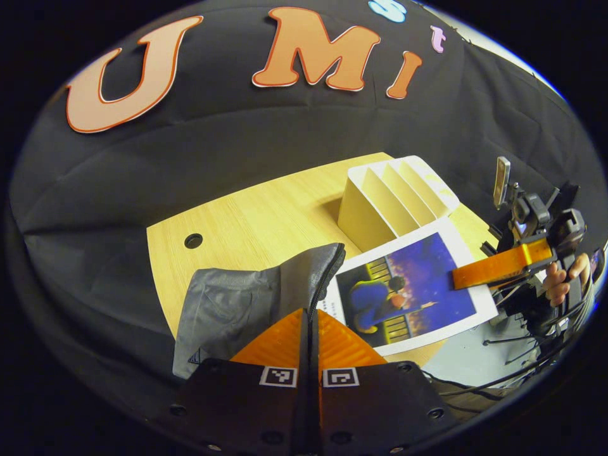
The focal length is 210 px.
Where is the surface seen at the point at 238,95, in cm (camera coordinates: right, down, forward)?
(-16.6, -38.1, 38.8)

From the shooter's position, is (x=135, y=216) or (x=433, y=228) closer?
(x=433, y=228)

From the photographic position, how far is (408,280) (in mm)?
231

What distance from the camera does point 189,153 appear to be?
1.506 feet

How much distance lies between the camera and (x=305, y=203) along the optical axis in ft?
2.195

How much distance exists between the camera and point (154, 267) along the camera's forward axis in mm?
476

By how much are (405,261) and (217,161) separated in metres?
0.569

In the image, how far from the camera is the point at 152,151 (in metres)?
0.378

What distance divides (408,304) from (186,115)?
609 mm

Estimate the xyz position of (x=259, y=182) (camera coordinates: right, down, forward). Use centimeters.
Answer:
(-16.3, -19.1, 71.1)

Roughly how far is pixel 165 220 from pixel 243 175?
335 mm

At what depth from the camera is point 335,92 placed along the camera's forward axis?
503mm

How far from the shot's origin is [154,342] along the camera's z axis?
1.017ft

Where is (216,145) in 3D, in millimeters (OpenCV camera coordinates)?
(-247, -265, 495)

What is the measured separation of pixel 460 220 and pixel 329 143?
23.92 inches

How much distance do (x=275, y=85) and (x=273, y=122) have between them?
5.58 inches

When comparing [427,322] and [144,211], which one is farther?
[144,211]

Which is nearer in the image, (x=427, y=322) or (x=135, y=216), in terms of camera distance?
(x=427, y=322)

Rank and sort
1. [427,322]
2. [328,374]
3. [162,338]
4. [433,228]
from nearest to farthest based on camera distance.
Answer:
1. [328,374]
2. [427,322]
3. [433,228]
4. [162,338]

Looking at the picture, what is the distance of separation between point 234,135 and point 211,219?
31.1 centimetres

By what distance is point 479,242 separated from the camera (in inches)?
20.38

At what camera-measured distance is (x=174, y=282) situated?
45.4cm

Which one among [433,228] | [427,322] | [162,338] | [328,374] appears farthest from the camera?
[162,338]
